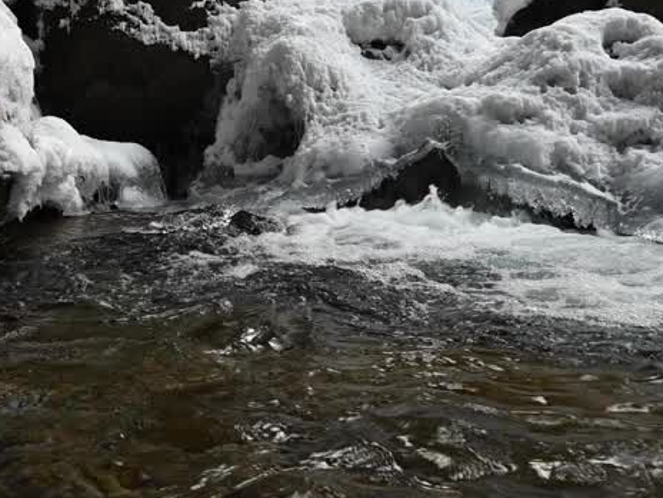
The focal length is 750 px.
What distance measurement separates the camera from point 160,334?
3.51 meters

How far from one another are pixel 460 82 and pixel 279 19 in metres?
2.16

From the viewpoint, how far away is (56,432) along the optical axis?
2348 millimetres

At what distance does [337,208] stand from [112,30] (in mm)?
3456

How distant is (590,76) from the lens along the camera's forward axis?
24.0 feet

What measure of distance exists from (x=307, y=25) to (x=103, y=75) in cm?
238

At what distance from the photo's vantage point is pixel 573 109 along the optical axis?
7133mm

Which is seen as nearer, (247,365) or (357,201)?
(247,365)

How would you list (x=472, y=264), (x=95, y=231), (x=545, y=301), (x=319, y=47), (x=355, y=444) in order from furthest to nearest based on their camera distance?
(x=319, y=47) > (x=95, y=231) > (x=472, y=264) > (x=545, y=301) > (x=355, y=444)

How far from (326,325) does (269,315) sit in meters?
0.30

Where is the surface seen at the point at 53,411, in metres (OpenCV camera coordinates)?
(-0.99, 0.58, 2.52)

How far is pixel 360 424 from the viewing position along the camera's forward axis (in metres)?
2.50

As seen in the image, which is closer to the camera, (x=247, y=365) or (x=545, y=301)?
(x=247, y=365)

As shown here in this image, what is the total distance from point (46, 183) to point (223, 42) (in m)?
3.17

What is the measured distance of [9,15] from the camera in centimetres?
655

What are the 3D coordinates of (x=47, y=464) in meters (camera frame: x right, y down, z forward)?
(-0.86, 0.65, 2.13)

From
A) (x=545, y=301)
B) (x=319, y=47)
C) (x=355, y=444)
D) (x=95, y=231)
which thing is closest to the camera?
(x=355, y=444)

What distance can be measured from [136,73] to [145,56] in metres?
0.21

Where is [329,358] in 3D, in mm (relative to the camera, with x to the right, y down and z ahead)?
(-33, 471, 3226)

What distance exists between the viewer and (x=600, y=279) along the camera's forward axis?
4727 mm

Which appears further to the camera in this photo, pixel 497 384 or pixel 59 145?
pixel 59 145

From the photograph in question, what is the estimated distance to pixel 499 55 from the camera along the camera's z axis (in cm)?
796

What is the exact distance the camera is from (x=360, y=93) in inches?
333
